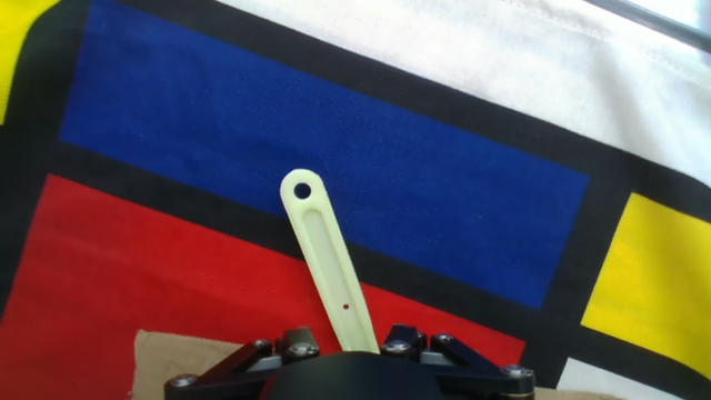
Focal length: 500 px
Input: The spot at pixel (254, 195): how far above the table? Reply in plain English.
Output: Its height is 0.000 metres.
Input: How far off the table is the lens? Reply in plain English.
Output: It's 0.290 metres up.
